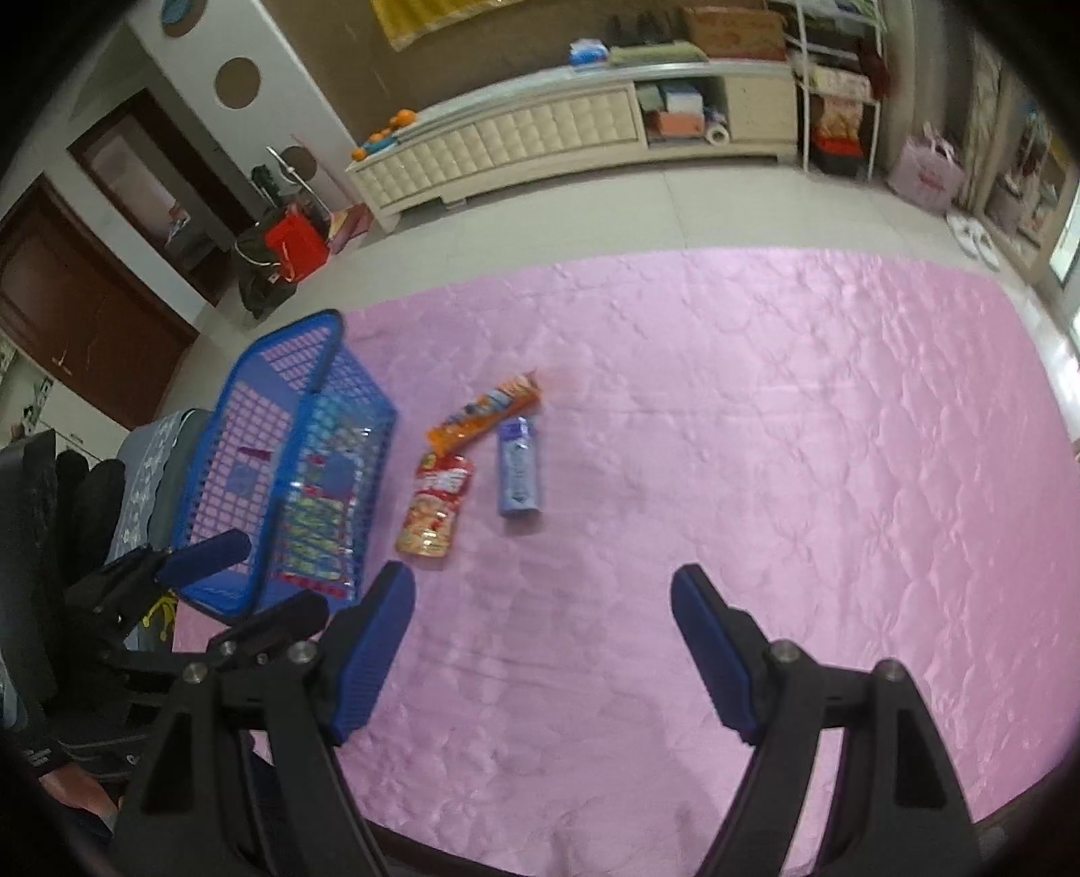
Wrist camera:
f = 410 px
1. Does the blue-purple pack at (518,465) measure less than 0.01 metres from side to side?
no
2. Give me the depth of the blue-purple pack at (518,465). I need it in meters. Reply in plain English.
Estimated at 0.311 metres.
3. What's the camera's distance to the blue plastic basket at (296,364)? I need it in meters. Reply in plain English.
Close to 0.354 metres.
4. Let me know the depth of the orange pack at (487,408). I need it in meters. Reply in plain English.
It's 0.338 metres away.
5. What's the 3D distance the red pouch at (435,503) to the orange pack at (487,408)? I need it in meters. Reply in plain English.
Close to 0.089 metres.
